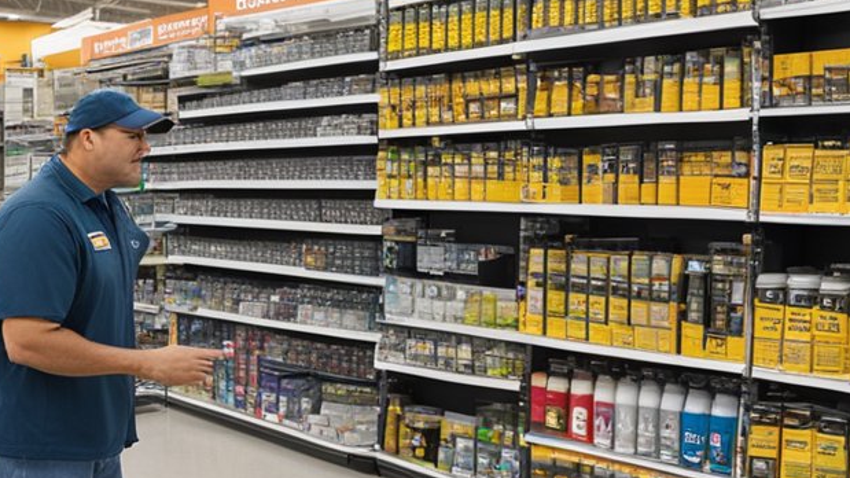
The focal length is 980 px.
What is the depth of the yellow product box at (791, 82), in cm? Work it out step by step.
Edge pixels: (791, 52), (791, 106)
Real span ≈ 21.7 cm
Span in pixels = 106 - 52 = 54 px
Distance from the camera = focal length · real span / span in pixels = 980 · 21.7 / 54 = 393.8 cm
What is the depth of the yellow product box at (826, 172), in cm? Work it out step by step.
Edge pixels: (831, 139), (825, 213)
Real span ≈ 28.8 cm
Span in pixels = √((831 - 825)² + (213 - 139)²) = 74 px
Distance from the camera = focal length · real span / span in pixels = 980 · 28.8 / 74 = 381.4 cm
